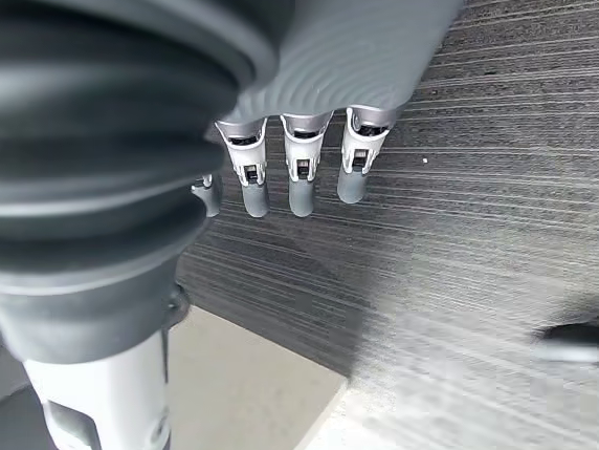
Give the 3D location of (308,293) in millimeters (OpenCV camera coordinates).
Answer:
(27, 213, 1017)

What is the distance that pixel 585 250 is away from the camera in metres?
0.568

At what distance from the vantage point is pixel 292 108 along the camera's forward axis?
99mm

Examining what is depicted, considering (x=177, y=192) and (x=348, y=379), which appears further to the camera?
(x=348, y=379)

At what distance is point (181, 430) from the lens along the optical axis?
72.2 centimetres

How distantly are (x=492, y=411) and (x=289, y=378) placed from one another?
0.480 metres

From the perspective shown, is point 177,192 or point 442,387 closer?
point 177,192

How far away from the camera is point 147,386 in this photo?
0.061m

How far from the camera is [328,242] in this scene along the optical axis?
90.7 centimetres

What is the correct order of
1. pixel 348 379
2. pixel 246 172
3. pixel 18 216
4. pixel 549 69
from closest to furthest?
pixel 18 216
pixel 246 172
pixel 549 69
pixel 348 379

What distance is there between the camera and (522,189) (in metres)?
0.600

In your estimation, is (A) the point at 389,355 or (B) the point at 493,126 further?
(A) the point at 389,355

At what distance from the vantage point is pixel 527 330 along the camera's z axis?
66.1 centimetres

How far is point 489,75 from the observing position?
0.583m

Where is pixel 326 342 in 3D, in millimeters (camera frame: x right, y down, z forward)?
(84, 374, 1035)

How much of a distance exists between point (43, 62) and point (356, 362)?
1.052 metres

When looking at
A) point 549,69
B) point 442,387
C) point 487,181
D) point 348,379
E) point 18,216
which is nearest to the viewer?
point 18,216

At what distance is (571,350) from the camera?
1.971 ft

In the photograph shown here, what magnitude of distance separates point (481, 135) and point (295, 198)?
21.47 inches

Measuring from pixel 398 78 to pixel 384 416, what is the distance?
43.05 inches

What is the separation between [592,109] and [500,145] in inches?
4.87

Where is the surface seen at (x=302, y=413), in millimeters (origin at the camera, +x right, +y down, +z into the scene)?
(6, 457, 777)

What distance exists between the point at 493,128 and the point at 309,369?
2.332 ft
